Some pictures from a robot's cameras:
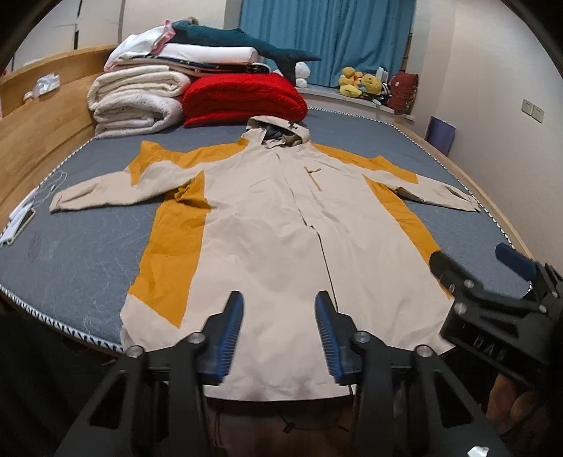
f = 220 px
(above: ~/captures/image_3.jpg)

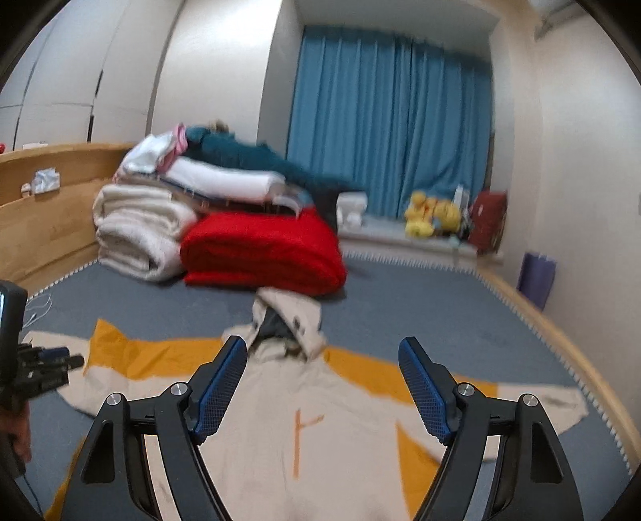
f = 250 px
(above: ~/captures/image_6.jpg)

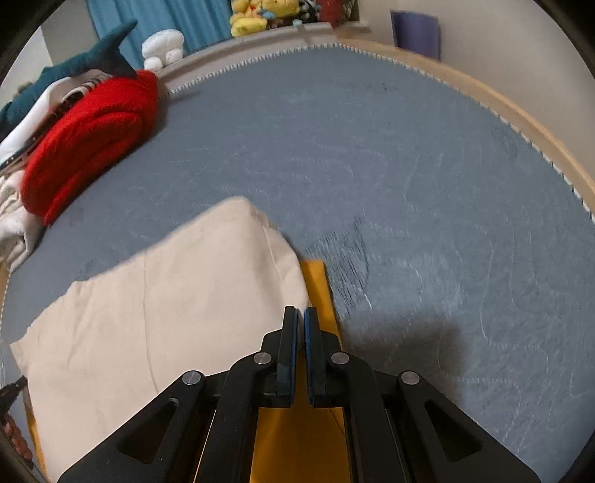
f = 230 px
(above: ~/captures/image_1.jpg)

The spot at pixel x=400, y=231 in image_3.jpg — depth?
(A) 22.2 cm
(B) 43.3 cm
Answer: B
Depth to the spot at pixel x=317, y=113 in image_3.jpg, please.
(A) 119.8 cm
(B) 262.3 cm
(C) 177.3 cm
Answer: A
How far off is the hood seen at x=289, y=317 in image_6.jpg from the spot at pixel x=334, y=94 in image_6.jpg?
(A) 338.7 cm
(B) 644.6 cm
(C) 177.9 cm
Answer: C
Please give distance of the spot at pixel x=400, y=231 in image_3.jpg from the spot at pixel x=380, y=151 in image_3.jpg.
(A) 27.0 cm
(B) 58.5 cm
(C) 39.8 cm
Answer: B
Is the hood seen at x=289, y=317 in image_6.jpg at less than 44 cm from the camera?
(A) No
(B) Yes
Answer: A
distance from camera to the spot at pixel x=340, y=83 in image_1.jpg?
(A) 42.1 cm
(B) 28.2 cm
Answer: A
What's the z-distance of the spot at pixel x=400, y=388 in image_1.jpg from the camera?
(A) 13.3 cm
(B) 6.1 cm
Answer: B
